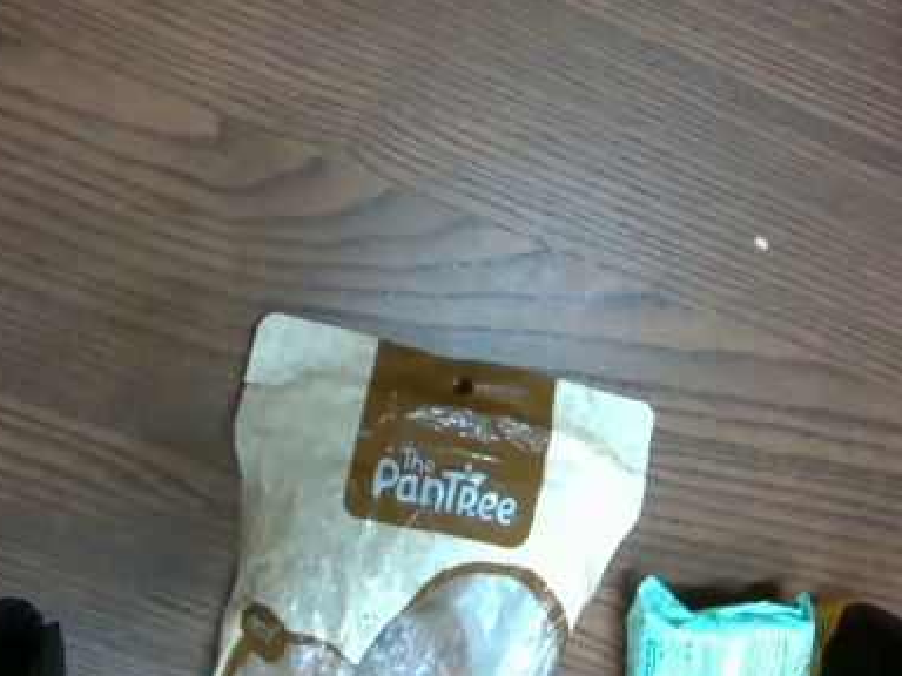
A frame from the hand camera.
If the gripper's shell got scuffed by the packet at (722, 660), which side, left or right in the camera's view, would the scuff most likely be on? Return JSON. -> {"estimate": "right"}
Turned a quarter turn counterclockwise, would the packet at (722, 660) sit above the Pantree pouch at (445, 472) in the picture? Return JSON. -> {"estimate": "yes"}
